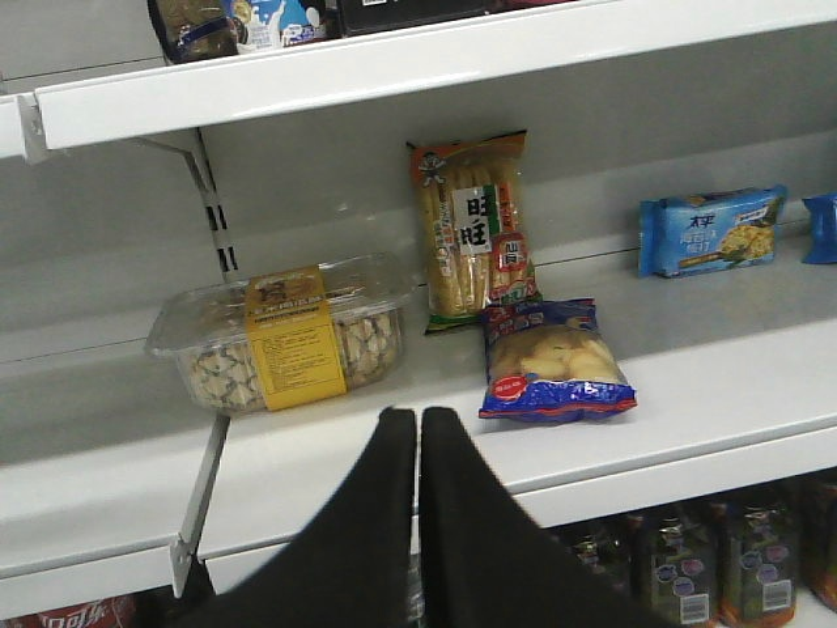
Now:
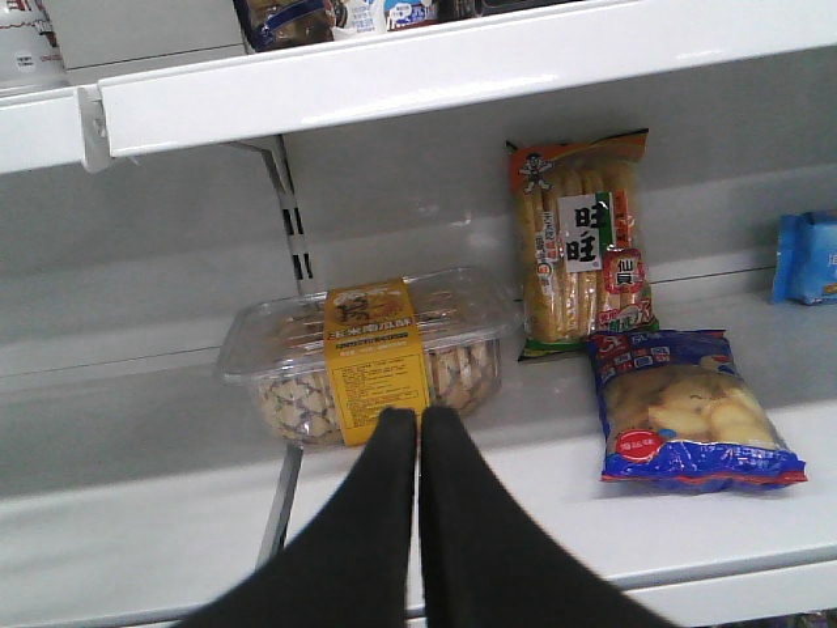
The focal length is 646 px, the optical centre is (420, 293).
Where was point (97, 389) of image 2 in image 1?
[32, 381]
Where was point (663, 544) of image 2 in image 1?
[526, 462]
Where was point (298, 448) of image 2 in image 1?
[226, 415]
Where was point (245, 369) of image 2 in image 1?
[173, 345]
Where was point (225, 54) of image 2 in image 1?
[146, 65]
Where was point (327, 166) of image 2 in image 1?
[246, 166]
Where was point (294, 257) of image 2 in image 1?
[220, 250]
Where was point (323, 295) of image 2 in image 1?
[246, 281]
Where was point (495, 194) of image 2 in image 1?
[400, 189]
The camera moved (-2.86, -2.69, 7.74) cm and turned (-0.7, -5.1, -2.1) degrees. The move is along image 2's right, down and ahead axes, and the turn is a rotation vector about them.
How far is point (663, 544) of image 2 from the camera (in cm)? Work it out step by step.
Match in image 1: (526, 462)
Lens distortion: small
Without the rotation = (526, 462) rotated by (0.7, 5.1, 2.1) degrees = (579, 462)
Shift in x = 579 - 663 = -84 px
Pixels from centre = 579 - 420 = 159 px
Depth = (focal length * move right - pixels from centre * move ahead) / shift = (646 * (-2.86) - 159 * 7.74) / (-84) = (-1847.56 - 1230.66) / (-84) = -3078.22 / (-84) = 36.6 cm
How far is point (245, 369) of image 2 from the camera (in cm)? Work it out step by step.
Match in image 1: (173, 345)
Lens distortion: small
Without the rotation = (173, 345) rotated by (0.7, 5.1, 2.1) degrees = (236, 328)
Shift in y = 328 - 369 = -41 px
Pixels from centre = 328 - 293 = 35 px
Depth = (focal length * move down - pixels from centre * move ahead) / shift = (646 * (-2.69) - 35 * 7.74) / (-41) = (-1737.74 - 270.9) / (-41) = -2008.64 / (-41) = 49.0 cm
